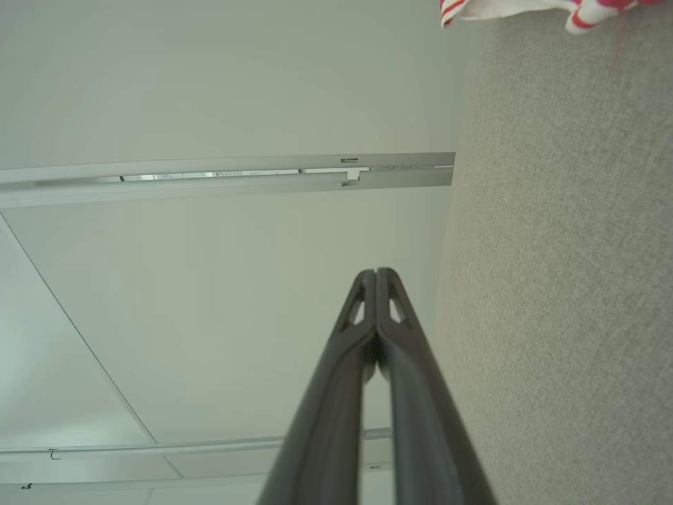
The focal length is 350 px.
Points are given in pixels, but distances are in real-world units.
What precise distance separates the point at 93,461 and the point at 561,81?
1.660 metres

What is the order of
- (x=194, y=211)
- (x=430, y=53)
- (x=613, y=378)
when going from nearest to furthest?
(x=613, y=378) → (x=430, y=53) → (x=194, y=211)

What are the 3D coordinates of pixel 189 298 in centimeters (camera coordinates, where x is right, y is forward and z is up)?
(-34.5, 85.7, -10.9)

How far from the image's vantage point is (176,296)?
85.0 centimetres

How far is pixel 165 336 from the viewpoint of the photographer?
3.025ft

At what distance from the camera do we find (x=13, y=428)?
1.143 metres

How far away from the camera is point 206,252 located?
0.789m

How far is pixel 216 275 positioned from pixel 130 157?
294mm

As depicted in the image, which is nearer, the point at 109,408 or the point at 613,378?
the point at 613,378

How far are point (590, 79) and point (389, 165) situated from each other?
0.553 meters

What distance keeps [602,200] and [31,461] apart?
5.877 ft

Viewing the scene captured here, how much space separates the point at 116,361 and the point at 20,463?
75.9cm

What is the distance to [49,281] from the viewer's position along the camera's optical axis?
816 millimetres

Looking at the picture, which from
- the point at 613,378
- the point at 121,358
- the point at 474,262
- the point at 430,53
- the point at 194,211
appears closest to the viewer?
the point at 613,378

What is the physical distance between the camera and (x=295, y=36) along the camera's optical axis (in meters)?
0.571

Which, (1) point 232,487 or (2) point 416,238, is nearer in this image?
(2) point 416,238

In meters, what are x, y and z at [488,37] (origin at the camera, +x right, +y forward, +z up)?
(0.131, 0.283, 0.184)

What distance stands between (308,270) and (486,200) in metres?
0.582

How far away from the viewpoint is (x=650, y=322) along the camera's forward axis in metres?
0.133

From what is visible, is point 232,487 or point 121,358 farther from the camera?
point 232,487

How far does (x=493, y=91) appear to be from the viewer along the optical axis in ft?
0.890

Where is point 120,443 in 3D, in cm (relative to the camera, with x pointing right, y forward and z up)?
(-70.9, 119.2, -63.2)

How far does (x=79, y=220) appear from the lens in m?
0.735
